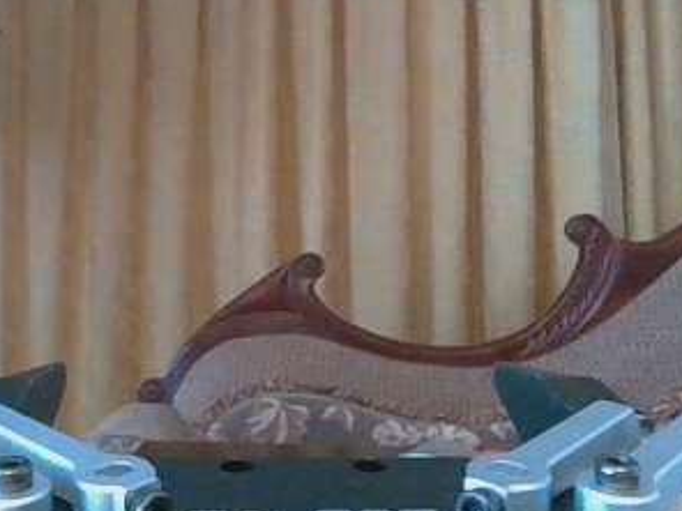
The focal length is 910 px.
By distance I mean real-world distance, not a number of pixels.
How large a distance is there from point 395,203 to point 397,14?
493 millimetres

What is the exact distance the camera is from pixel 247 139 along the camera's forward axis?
2353mm

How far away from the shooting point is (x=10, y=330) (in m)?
2.352

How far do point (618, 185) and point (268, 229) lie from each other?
35.29 inches

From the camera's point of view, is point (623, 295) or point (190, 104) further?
point (190, 104)

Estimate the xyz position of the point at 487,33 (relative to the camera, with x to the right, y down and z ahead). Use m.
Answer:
(0.373, -0.573, 2.336)

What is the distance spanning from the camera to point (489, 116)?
234.4cm

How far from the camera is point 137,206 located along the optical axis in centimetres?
236.1

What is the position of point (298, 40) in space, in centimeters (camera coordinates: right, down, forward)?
(-11.2, -56.6, 234.2)

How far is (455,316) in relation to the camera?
7.839 feet

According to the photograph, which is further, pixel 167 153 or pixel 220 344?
pixel 167 153

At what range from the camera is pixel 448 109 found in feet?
7.724

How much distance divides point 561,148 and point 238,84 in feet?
2.749

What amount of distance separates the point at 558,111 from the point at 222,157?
0.865 meters

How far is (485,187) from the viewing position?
235.6cm

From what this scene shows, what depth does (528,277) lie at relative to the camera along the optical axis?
7.733 ft

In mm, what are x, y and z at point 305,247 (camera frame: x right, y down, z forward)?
(-95, -23, 2343)

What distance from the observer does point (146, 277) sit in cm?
237.4

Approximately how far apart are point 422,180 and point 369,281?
0.295 metres

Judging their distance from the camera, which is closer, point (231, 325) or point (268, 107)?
point (231, 325)

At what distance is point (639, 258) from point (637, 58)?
2.396ft
